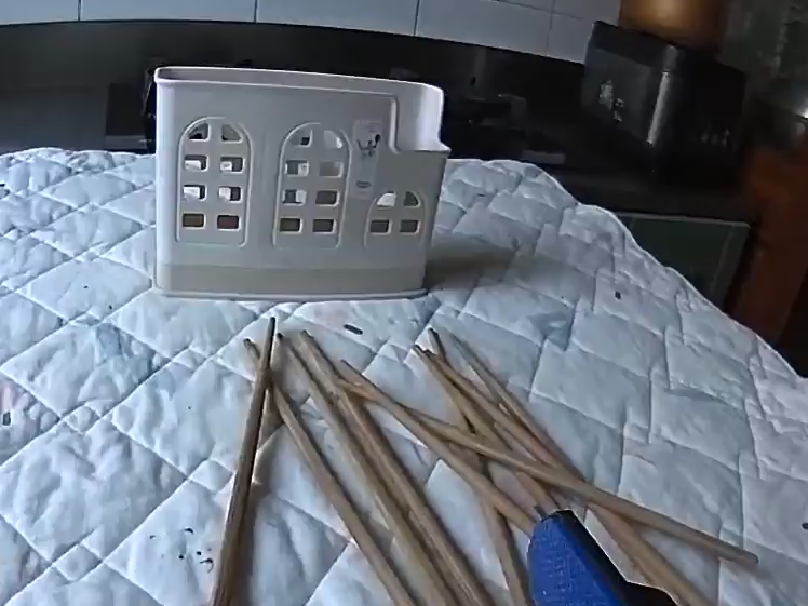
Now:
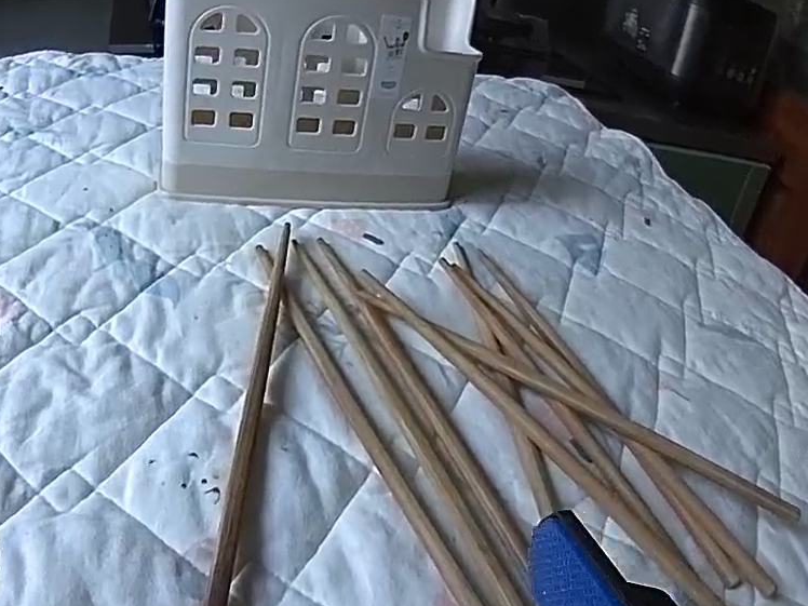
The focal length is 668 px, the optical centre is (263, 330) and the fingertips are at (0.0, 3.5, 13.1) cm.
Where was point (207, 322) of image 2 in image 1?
[200, 411]
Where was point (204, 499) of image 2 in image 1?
[199, 569]
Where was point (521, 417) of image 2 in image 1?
[488, 489]
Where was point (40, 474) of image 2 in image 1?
[52, 548]
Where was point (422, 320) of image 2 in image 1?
[397, 404]
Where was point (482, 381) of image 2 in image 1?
[452, 458]
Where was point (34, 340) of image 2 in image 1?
[43, 429]
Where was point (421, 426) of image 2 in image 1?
[395, 500]
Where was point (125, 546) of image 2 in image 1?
out of view
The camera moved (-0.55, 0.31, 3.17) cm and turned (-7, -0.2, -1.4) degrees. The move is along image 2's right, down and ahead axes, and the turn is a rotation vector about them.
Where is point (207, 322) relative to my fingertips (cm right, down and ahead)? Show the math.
Match in image 1: (200, 411)
Lens distortion: small
With the camera's turn undone = (200, 411) rotated by (7, 0.2, 1.4) degrees = (202, 327)
Disparity in x = 202 - 207 = -5 px, too small to triangulate
Depth ≈ 30.7 cm
Right of the camera = (x - centre x) × depth / focal length = (207 - 263) × 30.7 / 668 = -2.6 cm
Down from the camera = (y - centre y) × depth / focal length = (322 - 330) × 30.7 / 668 = -0.4 cm
From the fingertips = (right, down, depth) - fingertips = (-2.6, -0.4, 30.7) - (0.0, 3.5, 13.1) = (-2.6, -3.9, 17.6) cm
Between the fingers? no
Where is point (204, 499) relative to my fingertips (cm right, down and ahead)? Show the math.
Match in image 1: (199, 569)
Lens distortion: too large to triangulate
Depth ≈ 22.9 cm
Right of the camera ≈ -2.1 cm
Down from the camera ≈ 6.0 cm
From the fingertips = (right, down, depth) - fingertips = (-2.1, 6.0, 22.9) - (0.0, 3.5, 13.1) = (-2.1, 2.5, 9.8) cm
Between the fingers? no
